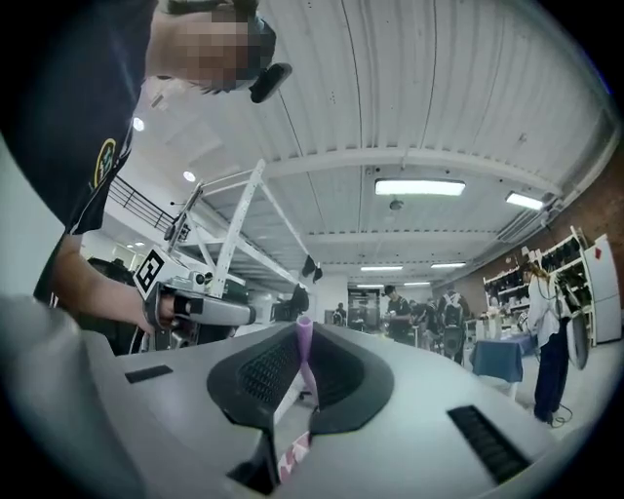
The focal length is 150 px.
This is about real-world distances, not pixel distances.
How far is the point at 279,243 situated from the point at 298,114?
140.1cm

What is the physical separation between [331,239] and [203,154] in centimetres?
286.3

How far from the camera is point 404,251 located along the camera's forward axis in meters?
3.717

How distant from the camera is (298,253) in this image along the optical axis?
1857 millimetres

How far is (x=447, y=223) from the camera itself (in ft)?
7.936

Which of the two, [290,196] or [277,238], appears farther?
[290,196]

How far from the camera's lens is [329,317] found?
4.911m

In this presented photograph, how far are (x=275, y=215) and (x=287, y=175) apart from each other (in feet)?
3.782

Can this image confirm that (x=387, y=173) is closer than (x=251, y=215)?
No

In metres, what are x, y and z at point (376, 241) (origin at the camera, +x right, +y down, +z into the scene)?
(1.424, -0.176, 3.124)

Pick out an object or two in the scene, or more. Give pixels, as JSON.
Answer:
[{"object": "thin purple straw", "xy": [306, 356]}]

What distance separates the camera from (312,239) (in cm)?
342.6

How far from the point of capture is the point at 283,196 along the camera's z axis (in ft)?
7.880

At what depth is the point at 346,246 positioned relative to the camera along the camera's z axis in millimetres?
3765

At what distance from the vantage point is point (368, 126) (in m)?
1.233

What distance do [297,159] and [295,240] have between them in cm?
103.7

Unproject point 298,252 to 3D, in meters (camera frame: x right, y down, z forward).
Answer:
(-0.173, 0.047, 1.837)

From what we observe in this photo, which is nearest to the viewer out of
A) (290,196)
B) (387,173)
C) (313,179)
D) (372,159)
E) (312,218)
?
(372,159)
